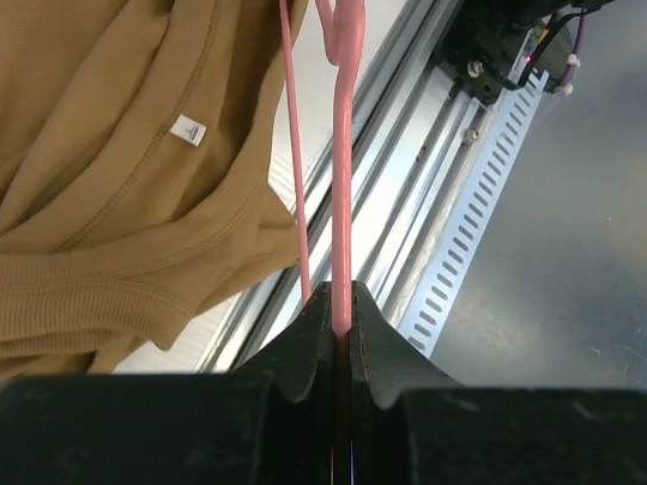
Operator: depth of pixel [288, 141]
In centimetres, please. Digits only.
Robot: 31.0
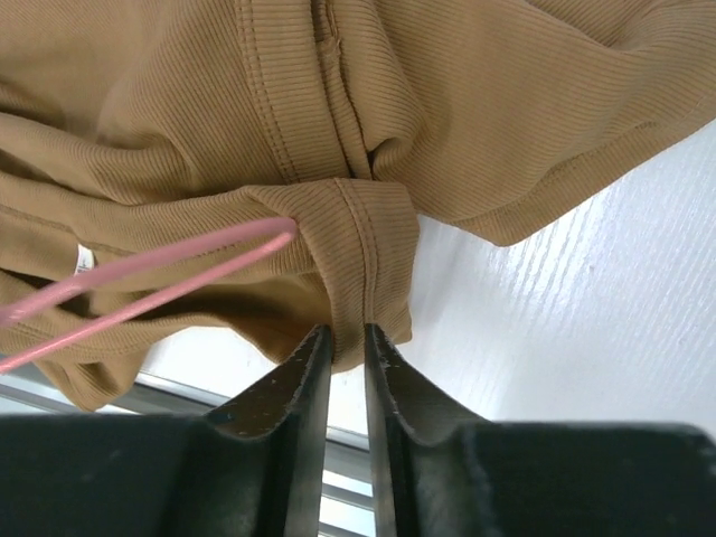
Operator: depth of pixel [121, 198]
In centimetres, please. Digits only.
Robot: 14.9
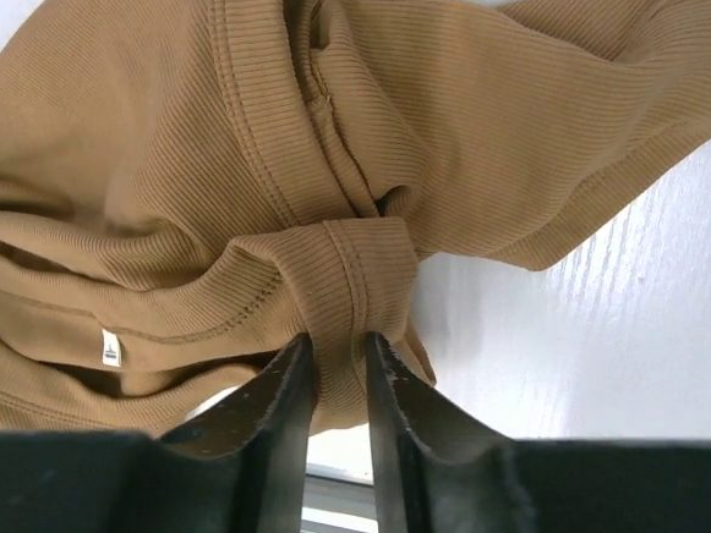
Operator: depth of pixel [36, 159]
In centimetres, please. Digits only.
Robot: 19.6
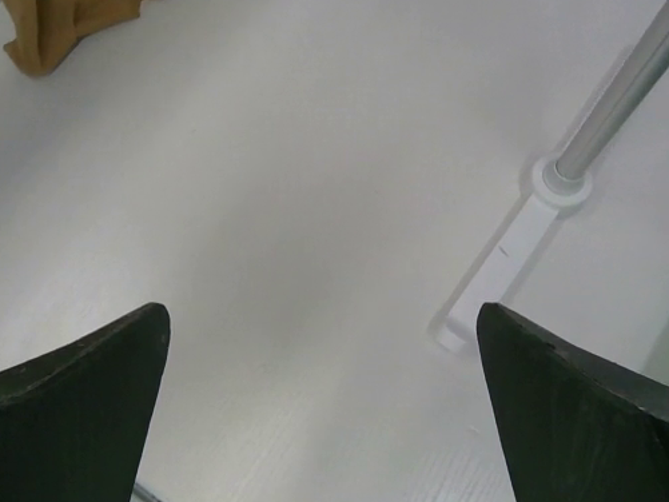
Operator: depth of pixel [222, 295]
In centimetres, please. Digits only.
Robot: 45.7
